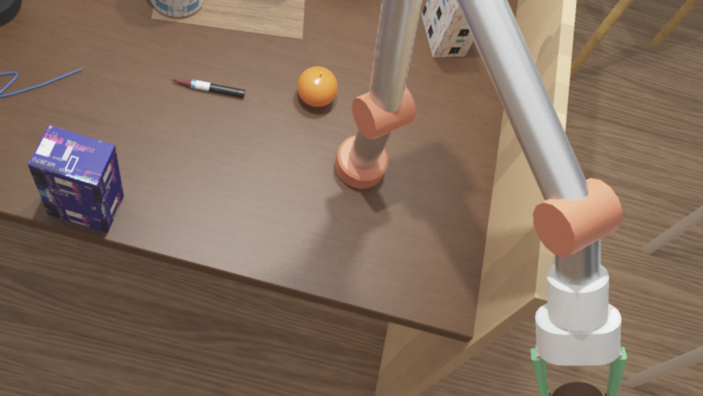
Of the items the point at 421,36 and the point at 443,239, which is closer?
the point at 443,239

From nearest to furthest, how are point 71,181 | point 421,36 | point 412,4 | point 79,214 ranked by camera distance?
point 412,4 → point 71,181 → point 79,214 → point 421,36

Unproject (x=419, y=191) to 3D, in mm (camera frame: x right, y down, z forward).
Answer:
(108, -11, 1200)

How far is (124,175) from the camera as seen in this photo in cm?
111.3

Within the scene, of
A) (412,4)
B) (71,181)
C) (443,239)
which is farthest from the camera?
(443,239)

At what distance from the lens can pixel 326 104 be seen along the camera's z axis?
1212mm

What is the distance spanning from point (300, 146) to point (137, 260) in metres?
0.761

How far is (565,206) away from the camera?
75.3cm

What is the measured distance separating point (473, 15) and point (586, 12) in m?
1.822

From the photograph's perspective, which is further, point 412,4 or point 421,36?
point 421,36

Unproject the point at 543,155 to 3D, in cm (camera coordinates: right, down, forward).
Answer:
(19.4, -4.3, 75.9)

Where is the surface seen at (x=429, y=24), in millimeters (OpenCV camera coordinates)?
(137, -304, 1321)

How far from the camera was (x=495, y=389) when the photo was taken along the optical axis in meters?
1.816

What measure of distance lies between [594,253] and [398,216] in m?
0.432

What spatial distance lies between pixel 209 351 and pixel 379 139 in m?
0.863

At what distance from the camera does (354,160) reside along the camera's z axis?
3.758 feet

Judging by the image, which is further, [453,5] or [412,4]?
[453,5]

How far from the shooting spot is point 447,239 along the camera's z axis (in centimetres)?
117.3

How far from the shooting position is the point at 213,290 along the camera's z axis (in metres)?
1.785

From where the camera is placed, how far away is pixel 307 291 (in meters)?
1.092

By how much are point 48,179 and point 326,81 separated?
1.461 ft

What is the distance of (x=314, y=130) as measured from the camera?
121.0 cm

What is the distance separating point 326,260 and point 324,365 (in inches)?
27.90
